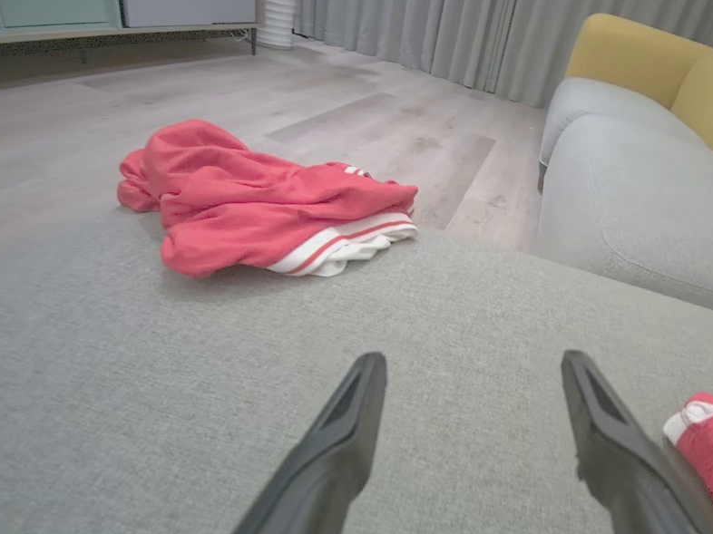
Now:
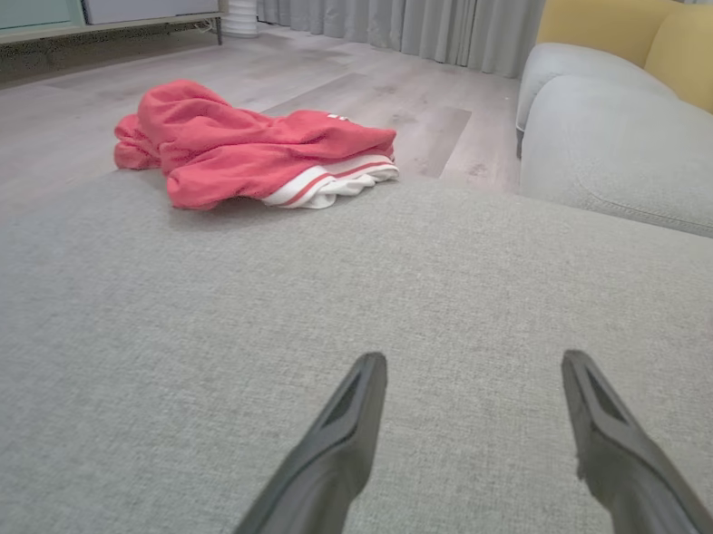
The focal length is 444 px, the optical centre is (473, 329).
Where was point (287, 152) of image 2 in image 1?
[297, 214]
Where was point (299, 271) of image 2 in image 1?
[296, 363]
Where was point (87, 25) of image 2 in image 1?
[123, 28]
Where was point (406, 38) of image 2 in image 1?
[437, 61]
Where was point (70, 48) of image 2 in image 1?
[105, 47]
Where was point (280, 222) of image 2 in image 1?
[283, 293]
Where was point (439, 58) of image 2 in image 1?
[468, 83]
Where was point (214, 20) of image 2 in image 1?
[250, 30]
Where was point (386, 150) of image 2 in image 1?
[406, 207]
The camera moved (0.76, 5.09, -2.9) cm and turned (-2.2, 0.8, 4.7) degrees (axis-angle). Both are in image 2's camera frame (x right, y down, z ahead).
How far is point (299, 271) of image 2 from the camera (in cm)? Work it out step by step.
In image 1: (296, 363)
Lens distortion: small
Corrected for the turn = (296, 363) rotated by (2.2, -0.8, -4.7) degrees = (292, 361)
Parallax in y = 361 - 271 = 90 px
Pixels from centre = 361 - 329 = 32 px
Depth = (focal length · move down - pixels from centre · move ahead) / parallax = (444 · 5.09 - 32 · (-2.9)) / 90 = (2259.96 - (-92.8)) / 90 = 2352.76 / 90 = 26.1 cm
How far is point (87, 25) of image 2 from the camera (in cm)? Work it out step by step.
In image 1: (123, 28)
Lens distortion: too large to triangulate
Estimated depth ≈ 160.9 cm
